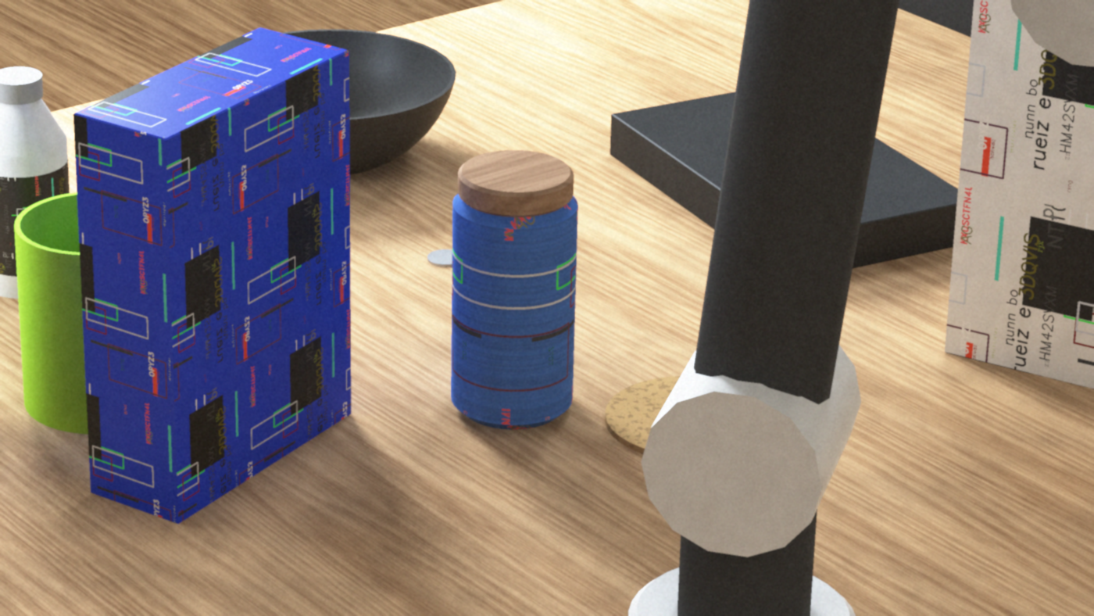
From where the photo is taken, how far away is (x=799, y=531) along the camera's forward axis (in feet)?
4.80

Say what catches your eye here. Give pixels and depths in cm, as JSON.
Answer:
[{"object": "jar", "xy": [513, 289], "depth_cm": 174.6}, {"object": "box", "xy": [215, 269], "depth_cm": 165.2}]

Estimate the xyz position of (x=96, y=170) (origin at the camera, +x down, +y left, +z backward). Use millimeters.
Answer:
(-71, 232, -1622)

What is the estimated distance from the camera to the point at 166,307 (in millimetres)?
1629

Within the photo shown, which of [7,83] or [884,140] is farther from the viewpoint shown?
[884,140]

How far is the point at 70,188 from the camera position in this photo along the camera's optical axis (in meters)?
2.09

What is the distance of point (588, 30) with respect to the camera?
2.38m

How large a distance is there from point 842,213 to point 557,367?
0.39 meters

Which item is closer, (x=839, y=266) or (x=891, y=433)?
(x=839, y=266)

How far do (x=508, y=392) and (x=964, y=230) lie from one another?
29.5cm

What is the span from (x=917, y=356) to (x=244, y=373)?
0.43 m

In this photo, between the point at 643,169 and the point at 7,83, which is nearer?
the point at 7,83

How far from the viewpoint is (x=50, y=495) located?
170.9 centimetres

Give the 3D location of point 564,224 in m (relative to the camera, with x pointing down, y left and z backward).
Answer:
(-0.046, -0.010, -1.744)

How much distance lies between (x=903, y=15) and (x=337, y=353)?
2.639 ft

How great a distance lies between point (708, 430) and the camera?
1.46m

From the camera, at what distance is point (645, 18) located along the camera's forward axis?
2.41 metres

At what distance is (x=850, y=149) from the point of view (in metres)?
1.41
